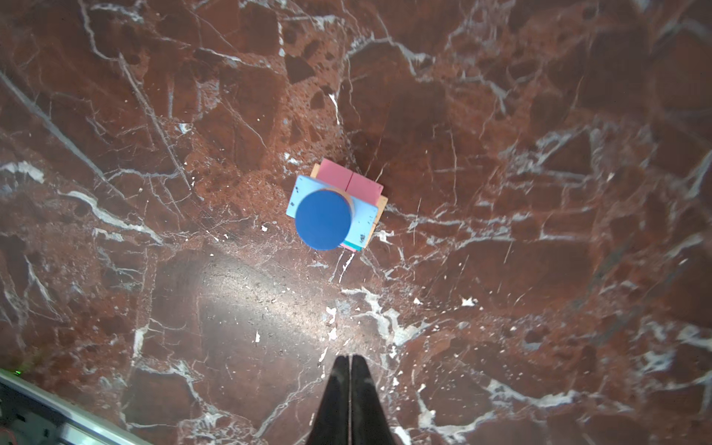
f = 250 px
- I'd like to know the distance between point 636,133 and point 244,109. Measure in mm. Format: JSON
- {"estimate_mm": 360}
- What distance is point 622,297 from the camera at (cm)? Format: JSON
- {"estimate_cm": 24.0}
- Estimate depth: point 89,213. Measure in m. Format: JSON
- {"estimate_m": 0.273}
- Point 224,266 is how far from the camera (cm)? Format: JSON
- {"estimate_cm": 26.8}
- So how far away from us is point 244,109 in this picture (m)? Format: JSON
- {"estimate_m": 0.247}
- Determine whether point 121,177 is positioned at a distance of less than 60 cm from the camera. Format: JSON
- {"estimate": true}
